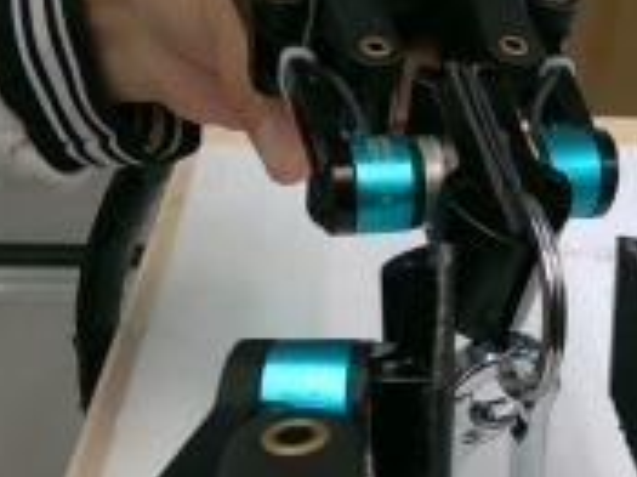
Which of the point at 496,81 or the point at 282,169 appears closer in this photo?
the point at 496,81

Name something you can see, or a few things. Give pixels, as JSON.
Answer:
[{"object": "silver clip", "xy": [496, 453]}, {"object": "key ring", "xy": [544, 282]}]

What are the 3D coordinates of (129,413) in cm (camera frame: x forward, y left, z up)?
(34.8, 7.8, -7.4)

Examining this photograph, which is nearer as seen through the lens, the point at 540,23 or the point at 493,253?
the point at 493,253

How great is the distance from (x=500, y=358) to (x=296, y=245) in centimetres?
34.0

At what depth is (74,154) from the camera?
0.948ft

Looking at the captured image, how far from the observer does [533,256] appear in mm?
106

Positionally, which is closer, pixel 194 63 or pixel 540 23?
pixel 540 23

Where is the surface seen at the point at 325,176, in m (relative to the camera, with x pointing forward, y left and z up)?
(0.124, -0.002, 0.009)

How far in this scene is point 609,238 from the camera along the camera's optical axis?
0.448 m

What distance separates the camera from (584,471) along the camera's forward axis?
0.304 m

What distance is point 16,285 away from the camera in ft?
5.094

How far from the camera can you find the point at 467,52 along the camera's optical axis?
15.6 centimetres

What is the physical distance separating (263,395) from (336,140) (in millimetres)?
55

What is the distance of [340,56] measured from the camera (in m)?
0.139

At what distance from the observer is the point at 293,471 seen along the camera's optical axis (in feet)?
0.214

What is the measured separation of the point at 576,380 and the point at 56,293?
1.345 meters

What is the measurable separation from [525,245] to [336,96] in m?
0.047
